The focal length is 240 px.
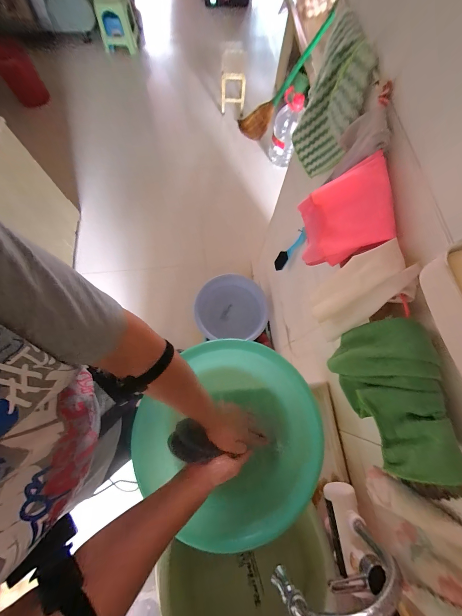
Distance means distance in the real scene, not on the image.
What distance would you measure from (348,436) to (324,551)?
0.21 metres

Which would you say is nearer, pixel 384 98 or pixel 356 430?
pixel 384 98

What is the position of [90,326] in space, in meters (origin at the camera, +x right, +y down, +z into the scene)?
(-0.161, 0.021, 0.274)

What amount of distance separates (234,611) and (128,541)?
352 mm

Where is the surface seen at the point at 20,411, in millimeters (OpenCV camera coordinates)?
(-201, 99, 228)

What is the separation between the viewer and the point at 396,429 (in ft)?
0.96

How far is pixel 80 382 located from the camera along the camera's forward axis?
15.85 inches

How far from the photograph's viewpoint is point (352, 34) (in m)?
0.37

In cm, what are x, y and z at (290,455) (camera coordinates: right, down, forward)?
(12.3, 30.7, 49.6)

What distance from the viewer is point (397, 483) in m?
0.29

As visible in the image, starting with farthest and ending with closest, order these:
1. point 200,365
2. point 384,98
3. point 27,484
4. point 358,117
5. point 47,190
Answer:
point 47,190
point 200,365
point 358,117
point 384,98
point 27,484

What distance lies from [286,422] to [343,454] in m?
0.15

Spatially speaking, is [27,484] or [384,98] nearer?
[27,484]

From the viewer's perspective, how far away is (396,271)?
0.958 feet

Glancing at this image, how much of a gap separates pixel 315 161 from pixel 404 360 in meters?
0.46

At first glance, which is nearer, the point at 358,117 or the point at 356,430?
the point at 358,117

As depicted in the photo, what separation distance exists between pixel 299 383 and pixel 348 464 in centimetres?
20.5

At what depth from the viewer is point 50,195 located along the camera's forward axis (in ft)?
3.94

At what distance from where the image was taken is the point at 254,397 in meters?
0.57

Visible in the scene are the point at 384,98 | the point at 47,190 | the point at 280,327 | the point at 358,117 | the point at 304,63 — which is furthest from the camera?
the point at 304,63

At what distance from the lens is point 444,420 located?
0.25 meters

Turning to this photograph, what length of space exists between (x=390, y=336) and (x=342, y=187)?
0.22 m

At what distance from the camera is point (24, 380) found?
0.766 feet
